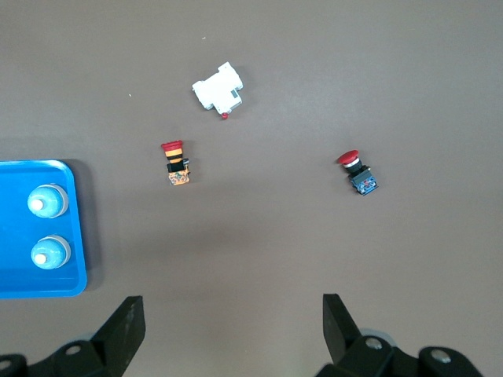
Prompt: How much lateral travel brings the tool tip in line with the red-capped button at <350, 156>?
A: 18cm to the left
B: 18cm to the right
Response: B

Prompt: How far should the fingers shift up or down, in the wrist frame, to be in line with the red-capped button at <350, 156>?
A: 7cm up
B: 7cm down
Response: A

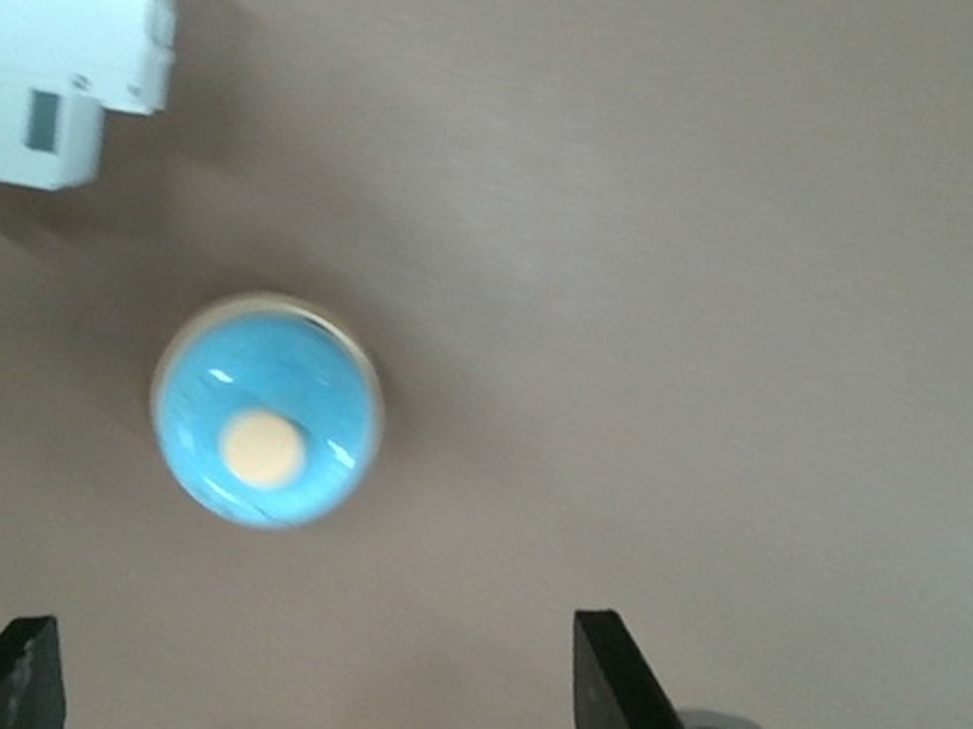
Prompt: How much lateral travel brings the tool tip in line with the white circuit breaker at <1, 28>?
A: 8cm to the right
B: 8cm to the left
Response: B

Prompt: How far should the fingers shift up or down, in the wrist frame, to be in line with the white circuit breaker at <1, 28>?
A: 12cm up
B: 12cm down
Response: A

